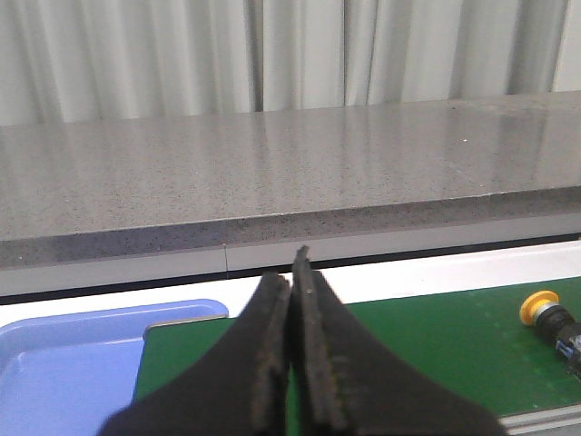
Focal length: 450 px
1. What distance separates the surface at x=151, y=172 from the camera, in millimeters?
Depth: 759 millimetres.
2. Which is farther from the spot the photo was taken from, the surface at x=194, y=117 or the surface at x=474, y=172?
My answer is the surface at x=194, y=117.
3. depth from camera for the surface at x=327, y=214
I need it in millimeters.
Approximately 604 millimetres.
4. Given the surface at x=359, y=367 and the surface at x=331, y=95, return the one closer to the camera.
The surface at x=359, y=367 is closer.
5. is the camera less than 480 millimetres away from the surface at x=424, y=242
no
